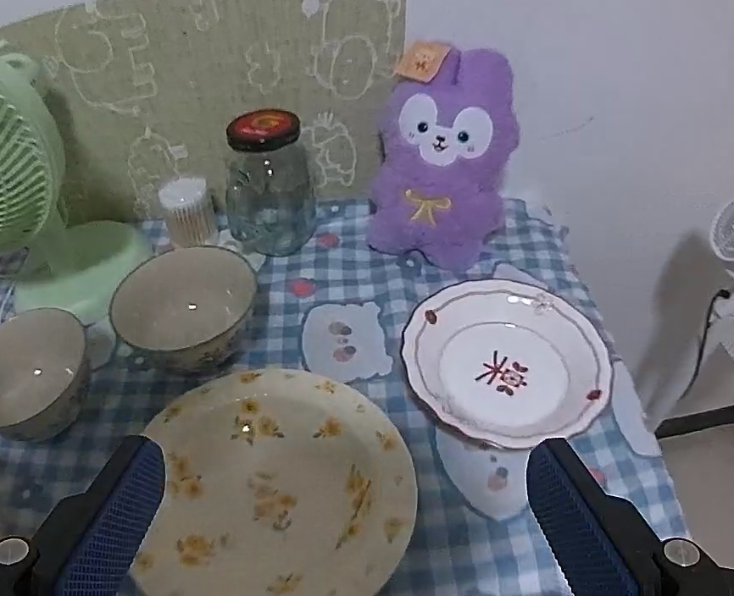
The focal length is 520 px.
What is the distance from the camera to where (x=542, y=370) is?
0.428 metres

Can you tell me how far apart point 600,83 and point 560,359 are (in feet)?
1.088

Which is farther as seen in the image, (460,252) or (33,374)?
(460,252)

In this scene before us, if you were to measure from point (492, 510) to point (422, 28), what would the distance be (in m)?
0.447

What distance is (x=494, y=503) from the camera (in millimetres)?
347

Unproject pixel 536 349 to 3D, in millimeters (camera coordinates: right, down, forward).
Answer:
(150, 45, 444)

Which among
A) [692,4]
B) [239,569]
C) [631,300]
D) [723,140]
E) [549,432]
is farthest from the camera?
[631,300]

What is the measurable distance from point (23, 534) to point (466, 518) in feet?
1.115

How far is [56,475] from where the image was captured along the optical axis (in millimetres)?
354

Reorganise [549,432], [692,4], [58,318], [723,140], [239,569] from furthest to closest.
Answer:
[723,140] → [692,4] → [58,318] → [549,432] → [239,569]

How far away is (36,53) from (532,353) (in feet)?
1.944

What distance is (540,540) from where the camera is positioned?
32.4 cm

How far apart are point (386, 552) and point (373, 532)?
0.017 meters

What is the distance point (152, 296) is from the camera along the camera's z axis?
0.434 m

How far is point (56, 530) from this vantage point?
2.84 inches

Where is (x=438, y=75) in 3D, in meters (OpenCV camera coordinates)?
(0.070, -0.214, 0.469)

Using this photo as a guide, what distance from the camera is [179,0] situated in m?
0.432

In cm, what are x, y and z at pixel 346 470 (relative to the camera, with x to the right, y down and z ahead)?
(-1.4, 12.1, 35.4)

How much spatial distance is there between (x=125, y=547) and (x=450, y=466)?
316mm

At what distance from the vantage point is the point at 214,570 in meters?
0.297

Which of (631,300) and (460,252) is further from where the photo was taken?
(631,300)

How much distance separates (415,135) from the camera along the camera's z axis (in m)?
0.478

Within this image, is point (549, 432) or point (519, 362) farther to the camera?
point (519, 362)
